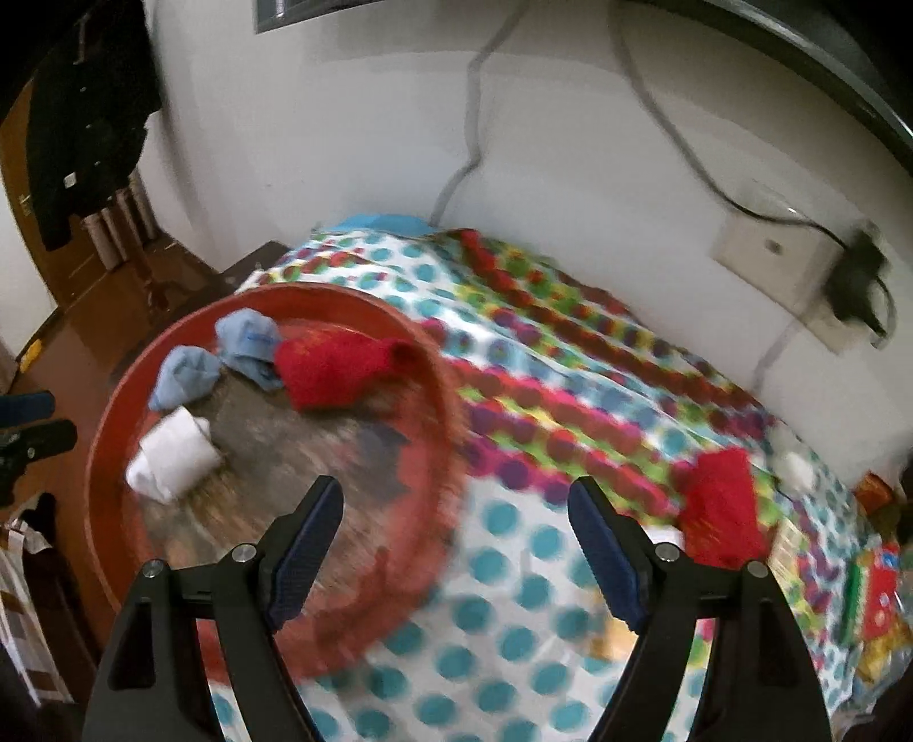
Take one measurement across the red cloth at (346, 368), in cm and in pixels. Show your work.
Real size ~ 5.5 cm
Endpoints: (342, 329), (350, 405)
Apparent size = sqrt((350 - 342)**2 + (405 - 329)**2) = 76 px
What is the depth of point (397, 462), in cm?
24.2
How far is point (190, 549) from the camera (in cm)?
18.3
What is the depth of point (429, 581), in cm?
16.2
